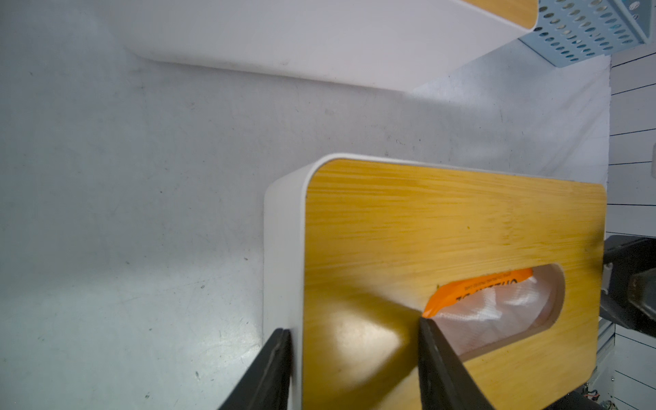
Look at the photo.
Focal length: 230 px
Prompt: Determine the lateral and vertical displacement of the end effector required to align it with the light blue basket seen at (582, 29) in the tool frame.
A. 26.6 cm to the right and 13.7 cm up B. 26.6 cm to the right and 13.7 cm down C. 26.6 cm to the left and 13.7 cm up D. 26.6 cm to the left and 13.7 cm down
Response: A.

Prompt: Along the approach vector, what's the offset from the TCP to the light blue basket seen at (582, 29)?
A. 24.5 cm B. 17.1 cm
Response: A.

